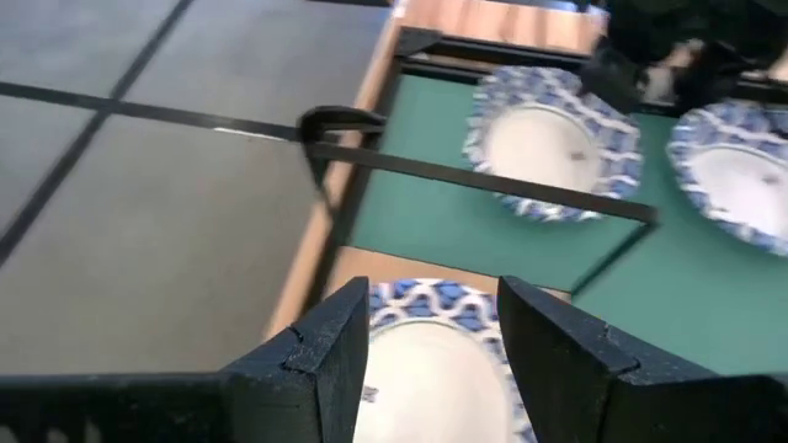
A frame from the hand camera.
To reach the blue white plate at pixel 550,137, the hand has to go right.
The axial distance from the jaws to the blue white plate at pixel 550,137 is 381 millimeters.
